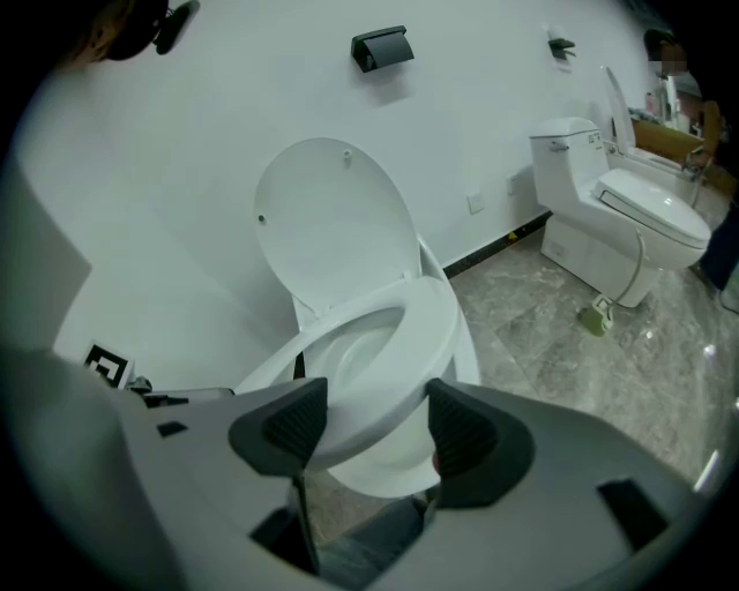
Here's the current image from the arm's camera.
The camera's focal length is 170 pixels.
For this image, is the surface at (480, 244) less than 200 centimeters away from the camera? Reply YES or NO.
YES.
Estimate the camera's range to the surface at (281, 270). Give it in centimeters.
It's about 42.5 centimeters away.
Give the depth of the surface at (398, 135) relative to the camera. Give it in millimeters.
Maybe 494 millimeters.
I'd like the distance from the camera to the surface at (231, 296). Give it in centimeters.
Somewhere near 75.6 centimeters.
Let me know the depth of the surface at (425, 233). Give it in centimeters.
It's 75.4 centimeters away.
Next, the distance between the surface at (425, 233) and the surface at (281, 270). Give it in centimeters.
My estimate is 61.9 centimeters.
